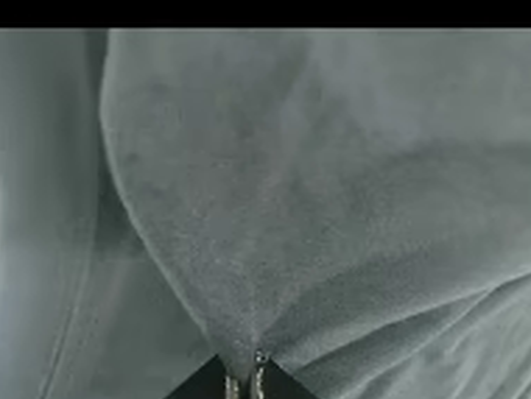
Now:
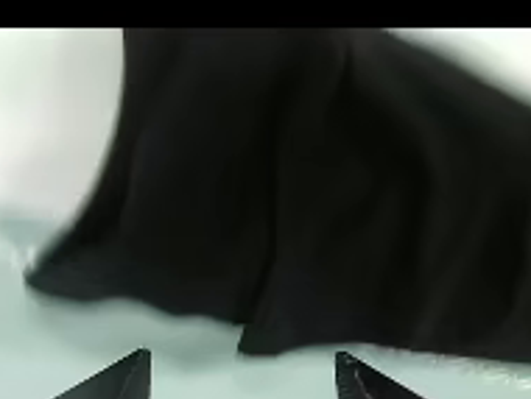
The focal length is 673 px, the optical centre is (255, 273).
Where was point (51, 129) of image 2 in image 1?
out of view
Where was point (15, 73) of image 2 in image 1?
out of view
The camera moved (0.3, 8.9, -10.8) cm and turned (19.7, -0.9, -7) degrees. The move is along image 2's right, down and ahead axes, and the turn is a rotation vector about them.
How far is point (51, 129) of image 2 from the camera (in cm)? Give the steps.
Same point in image 1: out of view, so can't triangulate
Depth: about 27.1 cm
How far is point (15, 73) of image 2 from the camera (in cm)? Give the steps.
Same point in image 1: out of view, so can't triangulate
Depth: about 26.1 cm
